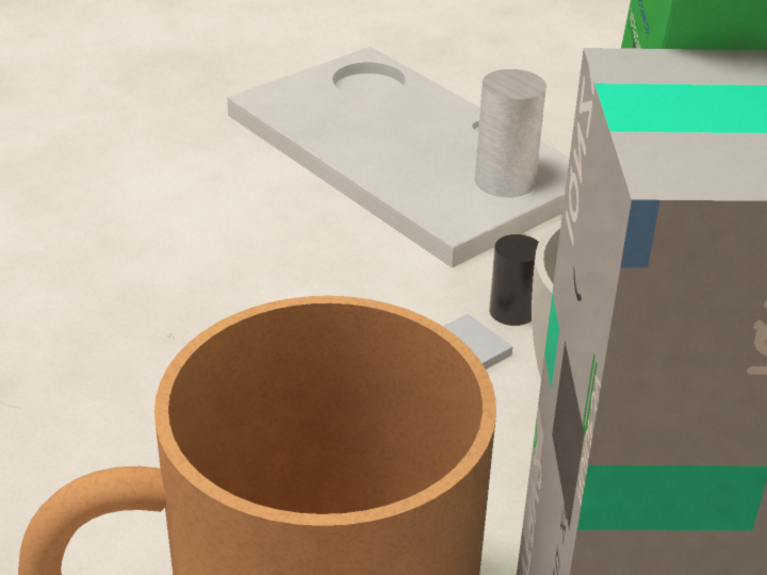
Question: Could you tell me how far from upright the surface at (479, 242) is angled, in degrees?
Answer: around 1 degree

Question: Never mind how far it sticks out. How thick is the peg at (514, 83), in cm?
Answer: around 2.6 centimeters

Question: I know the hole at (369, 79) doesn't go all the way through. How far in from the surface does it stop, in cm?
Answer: around 0.6 centimeters

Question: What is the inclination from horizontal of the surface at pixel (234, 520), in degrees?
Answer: around 90 degrees

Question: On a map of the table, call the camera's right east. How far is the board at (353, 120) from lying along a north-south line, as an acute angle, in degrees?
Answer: around 41 degrees

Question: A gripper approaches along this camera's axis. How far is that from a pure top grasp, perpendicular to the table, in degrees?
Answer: around 53 degrees

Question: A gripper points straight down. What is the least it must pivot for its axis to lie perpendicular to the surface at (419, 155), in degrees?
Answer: around 0 degrees

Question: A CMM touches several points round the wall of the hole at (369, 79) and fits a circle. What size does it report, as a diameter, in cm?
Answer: around 3.5 centimeters

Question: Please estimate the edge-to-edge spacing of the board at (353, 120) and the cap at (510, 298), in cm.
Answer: around 2.6 centimeters

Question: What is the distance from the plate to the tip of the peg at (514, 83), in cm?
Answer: around 4.6 centimeters

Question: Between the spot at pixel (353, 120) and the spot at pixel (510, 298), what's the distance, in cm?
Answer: around 14.7 centimeters

